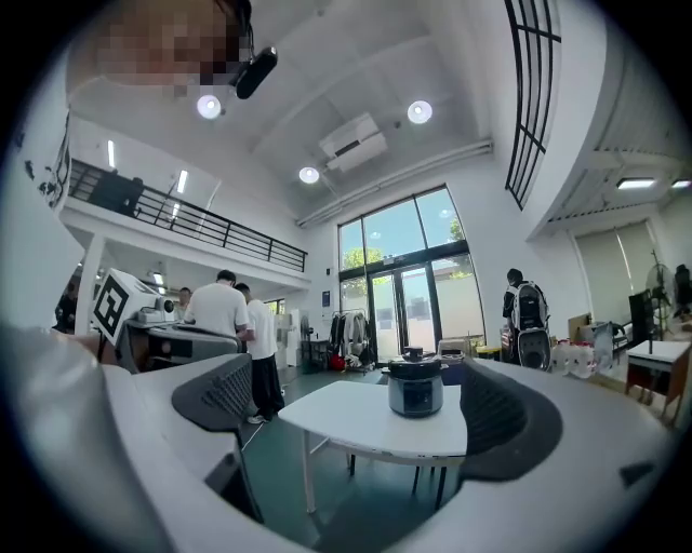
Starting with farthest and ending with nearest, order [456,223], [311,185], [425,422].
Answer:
[311,185], [456,223], [425,422]

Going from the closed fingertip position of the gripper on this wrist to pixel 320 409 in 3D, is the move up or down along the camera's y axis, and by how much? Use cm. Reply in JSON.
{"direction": "down", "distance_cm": 67.4}

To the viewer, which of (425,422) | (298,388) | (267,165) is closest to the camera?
(425,422)

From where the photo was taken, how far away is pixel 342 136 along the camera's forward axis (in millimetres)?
3596

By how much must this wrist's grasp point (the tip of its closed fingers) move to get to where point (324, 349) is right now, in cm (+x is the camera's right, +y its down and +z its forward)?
(-76.7, 210.5, 484.8)

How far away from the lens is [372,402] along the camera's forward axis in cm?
83.2

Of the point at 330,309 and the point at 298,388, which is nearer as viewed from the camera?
the point at 298,388

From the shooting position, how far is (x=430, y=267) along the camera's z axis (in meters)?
4.15

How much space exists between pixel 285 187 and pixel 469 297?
7267mm

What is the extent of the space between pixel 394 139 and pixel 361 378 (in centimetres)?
703.7

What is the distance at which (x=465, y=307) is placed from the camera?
11.442 ft

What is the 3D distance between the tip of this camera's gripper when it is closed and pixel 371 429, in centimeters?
72.4

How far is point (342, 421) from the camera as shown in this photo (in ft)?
2.14

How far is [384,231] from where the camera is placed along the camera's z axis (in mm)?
5256

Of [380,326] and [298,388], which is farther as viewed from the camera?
[380,326]

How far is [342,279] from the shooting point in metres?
5.69

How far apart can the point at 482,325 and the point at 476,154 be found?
494.1 cm

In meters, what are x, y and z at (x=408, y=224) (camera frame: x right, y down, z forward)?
(1.853, -1.812, 4.843)

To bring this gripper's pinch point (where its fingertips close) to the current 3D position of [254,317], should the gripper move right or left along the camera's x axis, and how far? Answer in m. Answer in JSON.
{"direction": "left", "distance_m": 1.152}

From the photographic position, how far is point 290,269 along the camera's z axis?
18.419 feet

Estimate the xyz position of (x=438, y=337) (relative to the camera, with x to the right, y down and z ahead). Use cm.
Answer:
(221.6, 139.5, 367.5)

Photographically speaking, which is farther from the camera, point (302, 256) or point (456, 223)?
point (302, 256)

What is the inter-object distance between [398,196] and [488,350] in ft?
16.14

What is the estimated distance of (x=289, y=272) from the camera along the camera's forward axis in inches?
219.44

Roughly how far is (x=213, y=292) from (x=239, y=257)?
11.153ft

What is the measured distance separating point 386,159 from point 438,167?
5.803 feet

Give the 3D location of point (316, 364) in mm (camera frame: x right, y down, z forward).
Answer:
(-1014, 2552, 4671)
